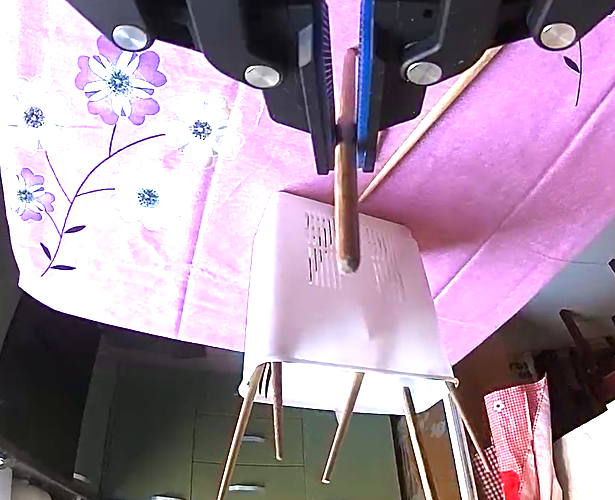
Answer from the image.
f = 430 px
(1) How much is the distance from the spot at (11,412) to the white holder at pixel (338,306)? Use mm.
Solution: Best guess: 1109 millimeters.
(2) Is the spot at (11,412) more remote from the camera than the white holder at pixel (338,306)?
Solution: Yep
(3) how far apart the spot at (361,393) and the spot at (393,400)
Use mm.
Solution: I'd say 28 millimeters.
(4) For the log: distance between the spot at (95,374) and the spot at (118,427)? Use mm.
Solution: Around 275 millimeters, point to point.
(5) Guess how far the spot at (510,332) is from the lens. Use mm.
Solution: Roughly 1903 millimeters from the viewpoint.
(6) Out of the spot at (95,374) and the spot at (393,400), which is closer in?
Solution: It's the spot at (393,400).
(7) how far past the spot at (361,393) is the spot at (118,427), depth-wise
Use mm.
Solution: The spot at (118,427) is 1326 millimeters farther back.
